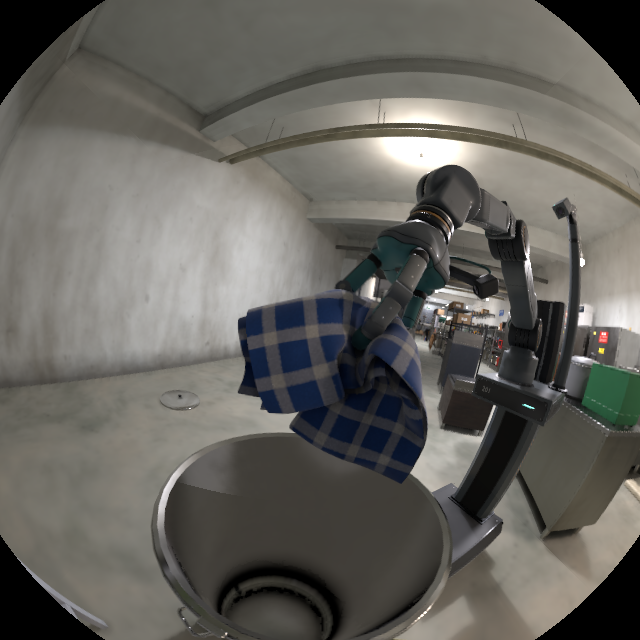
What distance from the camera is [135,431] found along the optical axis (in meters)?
1.17

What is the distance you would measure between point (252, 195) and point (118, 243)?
2.17 meters

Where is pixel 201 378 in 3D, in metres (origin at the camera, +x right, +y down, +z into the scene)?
(-1.418, 0.700, 2.473)

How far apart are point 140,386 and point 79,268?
1.33 meters

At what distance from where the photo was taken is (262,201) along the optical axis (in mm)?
3399

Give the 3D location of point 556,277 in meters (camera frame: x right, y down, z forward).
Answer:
(5.716, -1.027, 3.456)

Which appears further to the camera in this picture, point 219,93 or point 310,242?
point 310,242

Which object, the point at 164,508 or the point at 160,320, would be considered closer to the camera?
the point at 164,508

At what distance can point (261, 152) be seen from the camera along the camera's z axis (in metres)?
2.32

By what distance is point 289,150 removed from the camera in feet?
9.16

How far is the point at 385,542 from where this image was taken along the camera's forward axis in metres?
0.30

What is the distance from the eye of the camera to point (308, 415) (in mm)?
208

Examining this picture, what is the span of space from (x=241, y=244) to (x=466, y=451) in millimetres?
3862

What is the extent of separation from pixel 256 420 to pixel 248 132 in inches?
138.78

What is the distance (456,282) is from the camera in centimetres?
707.0

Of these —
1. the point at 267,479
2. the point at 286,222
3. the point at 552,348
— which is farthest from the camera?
the point at 286,222

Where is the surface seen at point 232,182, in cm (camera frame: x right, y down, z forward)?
(-124.3, -195.3, 274.1)

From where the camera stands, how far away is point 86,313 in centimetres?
142.4

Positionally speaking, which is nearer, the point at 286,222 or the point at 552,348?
the point at 552,348

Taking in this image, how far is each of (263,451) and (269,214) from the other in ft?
12.85

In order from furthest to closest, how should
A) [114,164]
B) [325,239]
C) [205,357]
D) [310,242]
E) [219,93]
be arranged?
[325,239] > [310,242] > [205,357] > [219,93] > [114,164]

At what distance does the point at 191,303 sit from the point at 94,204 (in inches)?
68.23

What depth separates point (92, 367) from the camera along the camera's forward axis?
4.978ft
